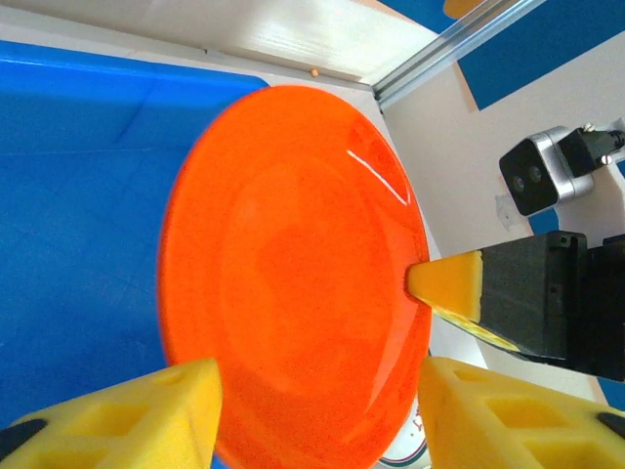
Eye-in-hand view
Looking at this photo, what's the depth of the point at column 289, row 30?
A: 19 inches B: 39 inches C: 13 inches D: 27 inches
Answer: A
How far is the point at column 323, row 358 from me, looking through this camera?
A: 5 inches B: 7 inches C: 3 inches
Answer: B
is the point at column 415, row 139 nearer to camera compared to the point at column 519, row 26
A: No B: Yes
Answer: A
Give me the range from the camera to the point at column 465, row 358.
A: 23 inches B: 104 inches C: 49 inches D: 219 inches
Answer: A
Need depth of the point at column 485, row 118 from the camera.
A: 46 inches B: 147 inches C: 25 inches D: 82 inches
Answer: C
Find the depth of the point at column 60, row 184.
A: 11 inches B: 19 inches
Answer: A
